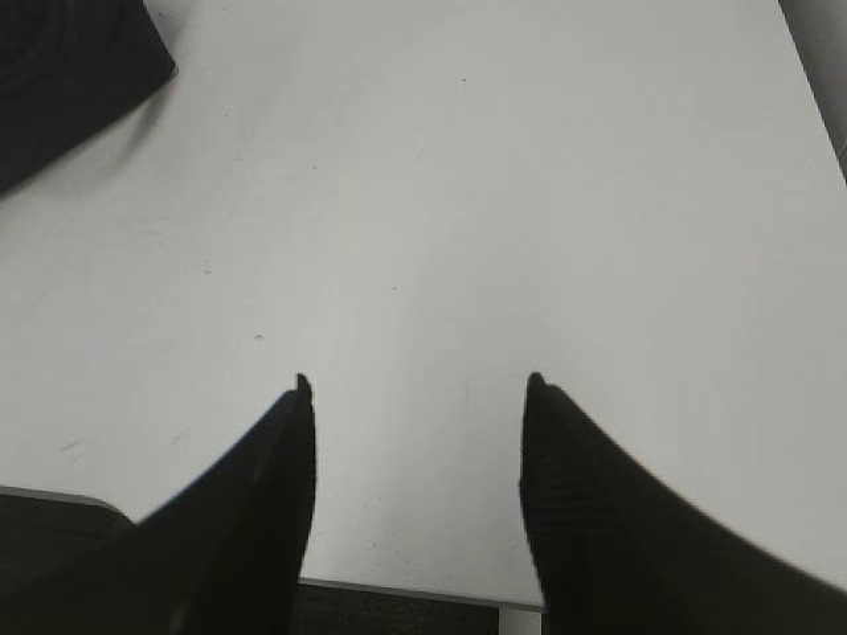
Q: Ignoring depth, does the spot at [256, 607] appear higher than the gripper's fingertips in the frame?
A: No.
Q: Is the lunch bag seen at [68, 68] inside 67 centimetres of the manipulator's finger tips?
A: Yes.
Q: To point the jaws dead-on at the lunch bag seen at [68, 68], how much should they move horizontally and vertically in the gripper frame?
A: 21.0 centimetres left / 3.3 centimetres up.
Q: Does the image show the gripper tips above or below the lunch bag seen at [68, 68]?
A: Below.
